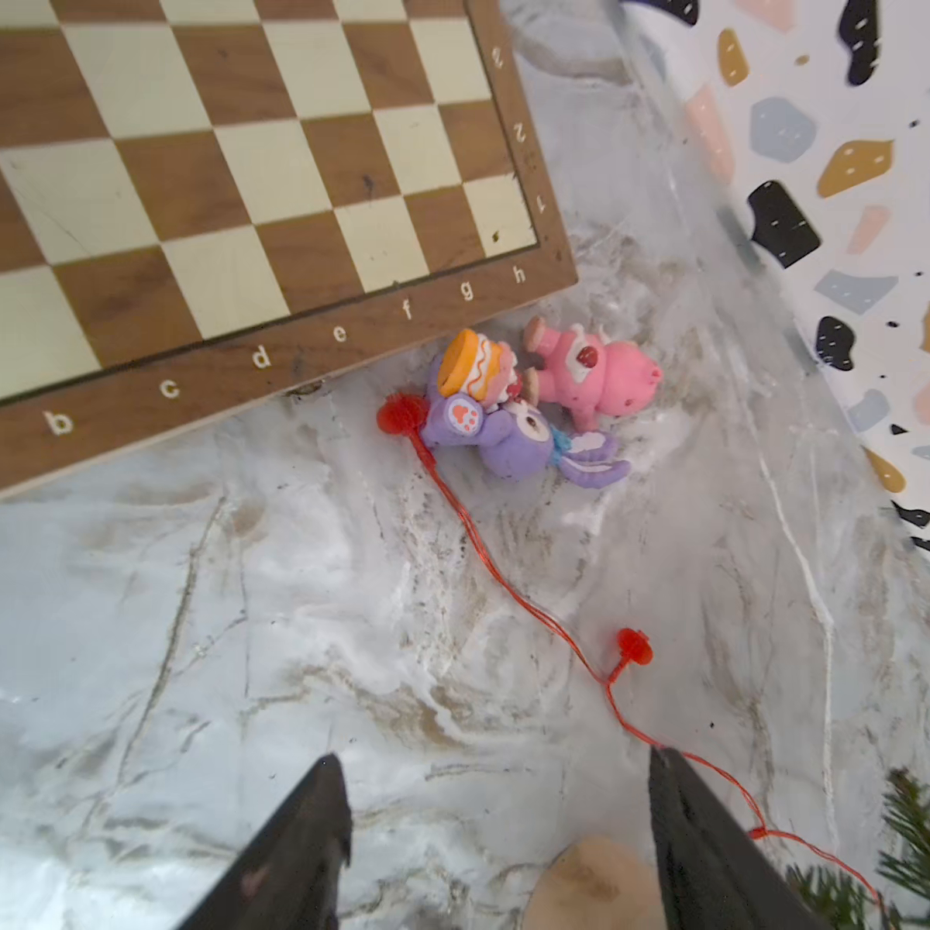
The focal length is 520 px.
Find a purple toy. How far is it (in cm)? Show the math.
Location: (514, 437)
Edges: (512, 479), (539, 412)
Size in pixels = sqrt((539 - 512)^2 + (479 - 412)^2) = 72 px
Actual size: about 2.7 cm
Depth = focal length * actual size / size in pixels = 520 * 2.7 / 72 = 19.5 cm
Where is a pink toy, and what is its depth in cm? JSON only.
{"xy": [602, 376], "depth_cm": 23.2}
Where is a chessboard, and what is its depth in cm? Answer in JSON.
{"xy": [111, 215], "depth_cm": 13.9}
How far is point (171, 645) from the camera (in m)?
0.171
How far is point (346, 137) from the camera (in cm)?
17.3
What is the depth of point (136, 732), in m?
0.166
